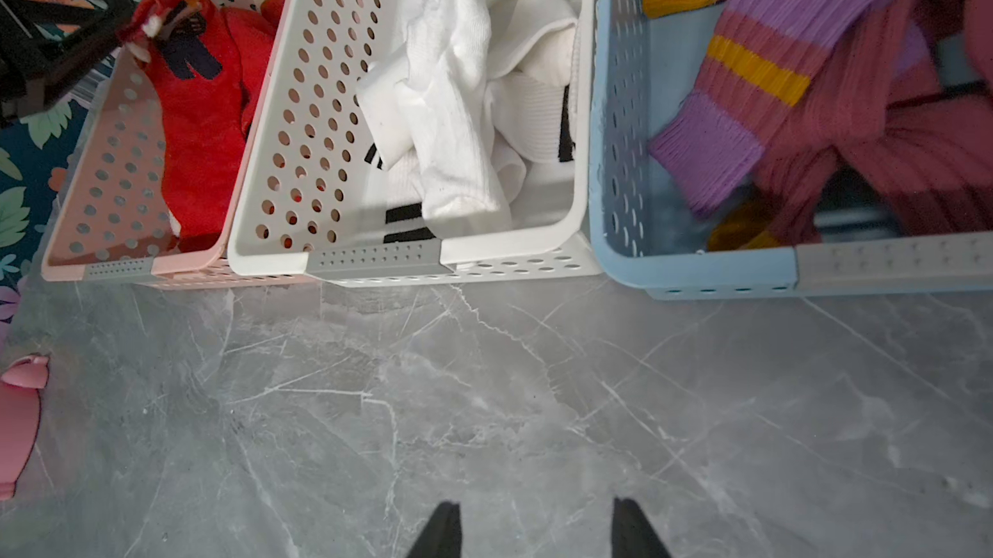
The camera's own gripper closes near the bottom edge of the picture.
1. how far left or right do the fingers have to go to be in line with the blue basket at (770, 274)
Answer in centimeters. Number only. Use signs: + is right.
7.7
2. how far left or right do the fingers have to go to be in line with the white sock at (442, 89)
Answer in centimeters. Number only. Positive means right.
-4.3
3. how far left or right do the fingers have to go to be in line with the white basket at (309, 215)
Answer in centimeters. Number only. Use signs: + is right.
-14.6
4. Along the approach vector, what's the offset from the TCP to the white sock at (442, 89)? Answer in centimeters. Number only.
17.1
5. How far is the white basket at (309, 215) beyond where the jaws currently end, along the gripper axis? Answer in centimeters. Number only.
21.2
